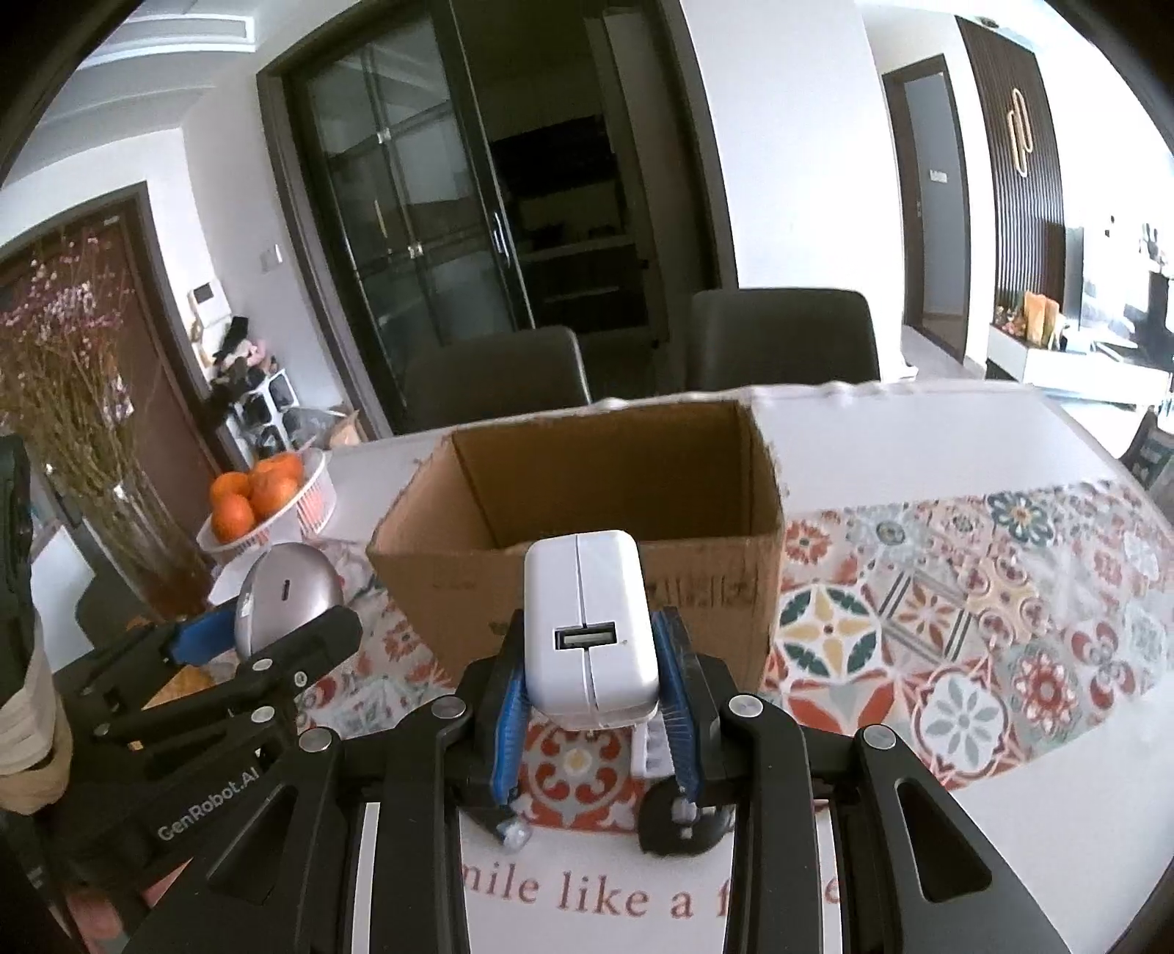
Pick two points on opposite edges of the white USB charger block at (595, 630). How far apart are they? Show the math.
Real size: about 2.7 cm
Endpoints: (526, 637), (650, 625)
Apparent size = sqrt((650 - 526)^2 + (637 - 625)^2) = 125 px
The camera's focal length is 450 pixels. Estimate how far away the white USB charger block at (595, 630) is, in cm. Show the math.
Distance from the camera = focal length * real size / apparent size = 450 * 2.7 / 125 = 9.7 cm
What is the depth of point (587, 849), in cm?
21.8
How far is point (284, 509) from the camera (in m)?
0.50
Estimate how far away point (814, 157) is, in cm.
95.0
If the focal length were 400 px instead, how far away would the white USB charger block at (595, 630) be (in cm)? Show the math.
Distance from the camera = focal length * real size / apparent size = 400 * 2.7 / 125 = 8.6 cm
